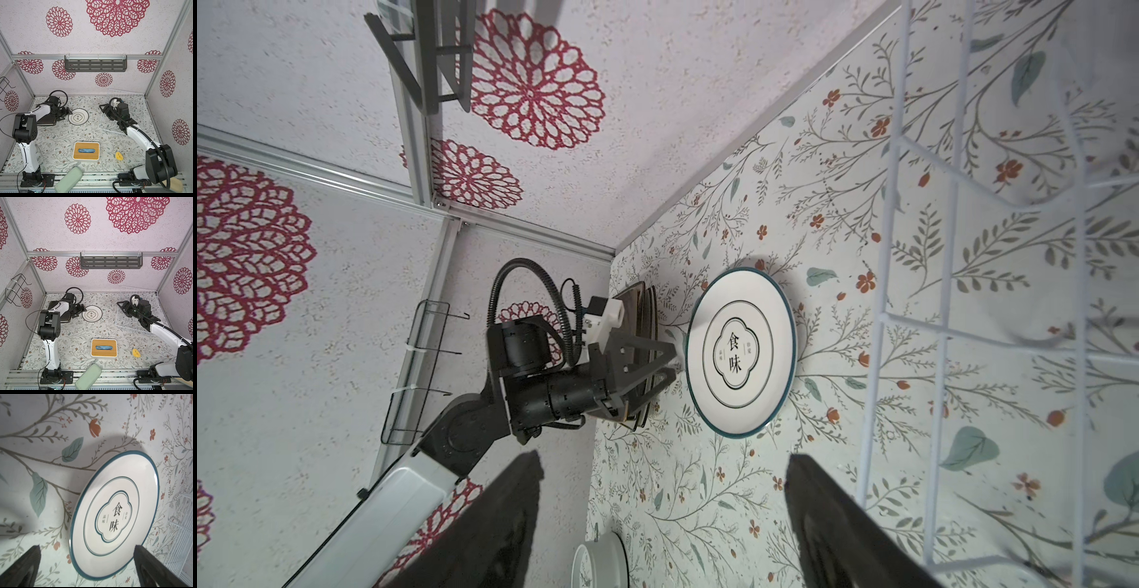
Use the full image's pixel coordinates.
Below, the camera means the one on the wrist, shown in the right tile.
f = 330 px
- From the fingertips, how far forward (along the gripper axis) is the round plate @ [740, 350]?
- approx. 25.6 centimetres
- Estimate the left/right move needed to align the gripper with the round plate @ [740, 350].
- right 9.3 centimetres
